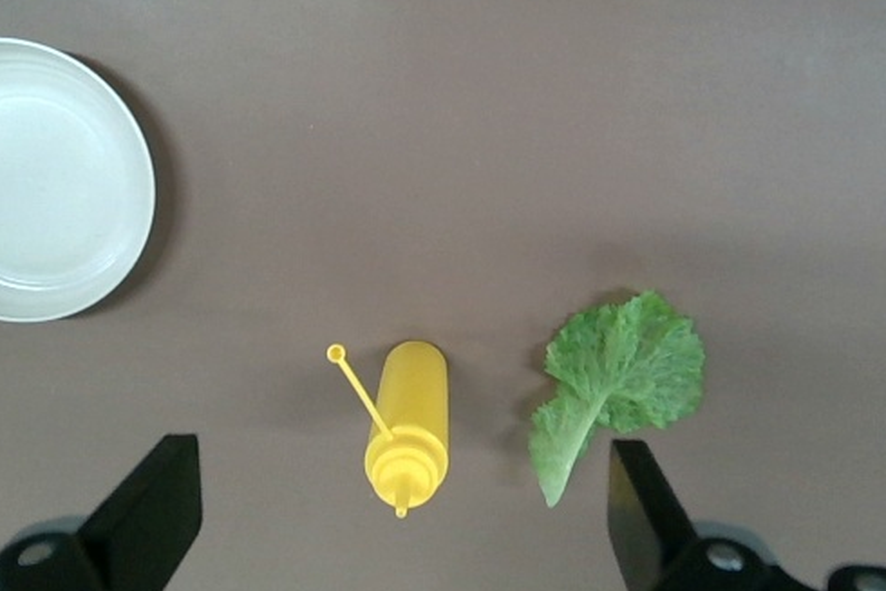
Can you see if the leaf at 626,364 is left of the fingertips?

No.

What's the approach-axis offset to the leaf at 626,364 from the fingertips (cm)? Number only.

33.5

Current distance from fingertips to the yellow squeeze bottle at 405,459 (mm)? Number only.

233

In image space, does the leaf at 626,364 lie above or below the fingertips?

Above.

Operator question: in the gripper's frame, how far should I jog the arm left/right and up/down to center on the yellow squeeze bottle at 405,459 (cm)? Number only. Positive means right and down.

(-1.5, 10.7)

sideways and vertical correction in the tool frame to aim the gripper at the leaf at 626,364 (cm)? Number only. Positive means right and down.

(13.8, 10.0)

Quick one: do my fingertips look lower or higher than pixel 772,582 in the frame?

Higher.

